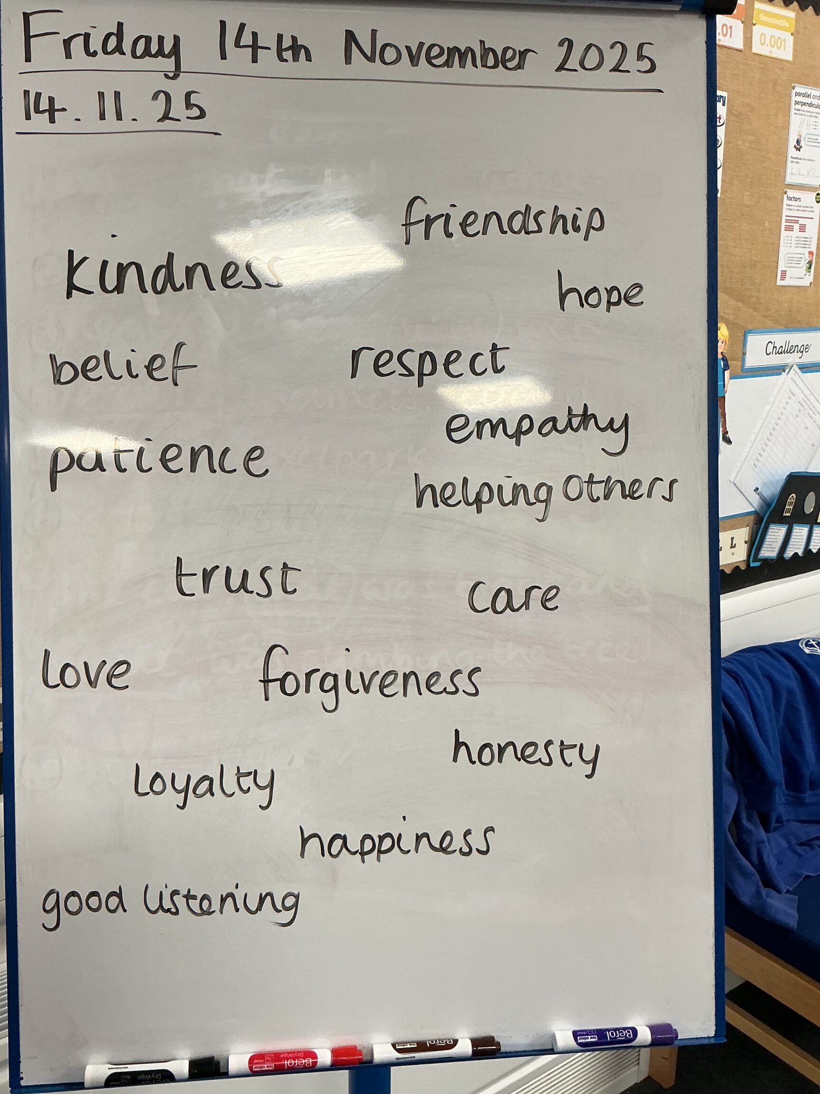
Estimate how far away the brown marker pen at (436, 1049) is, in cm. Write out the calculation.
Opposite edges: (371, 1053), (500, 1045)
Physical size across the line of sight: about 12.3 cm
Size in pixels = sqrt((500 - 371)^2 + (1053 - 1045)^2) = 129 px
Focal length: about 1010 px
Distance from the camera = focal length * physical size / size in pixels = 1010 * 12.3 / 129 = 96.3 cm
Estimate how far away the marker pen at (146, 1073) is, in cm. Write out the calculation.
Opposite edges: (85, 1077), (226, 1067)
Physical size across the line of sight: about 13.1 cm
Size in pixels = sqrt((226 - 85)^2 + (1077 - 1067)^2) = 141 px
Distance from the camera = focal length * physical size / size in pixels = 1010 * 13.1 / 141 = 93.8 cm
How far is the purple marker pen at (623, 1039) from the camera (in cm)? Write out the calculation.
Opposite edges: (553, 1041), (677, 1033)
Physical size across the line of sight: about 12.0 cm
Size in pixels = sqrt((677 - 553)^2 + (1041 - 1033)^2) = 124 px
Distance from the camera = focal length * physical size / size in pixels = 1010 * 12.0 / 124 = 97.7 cm
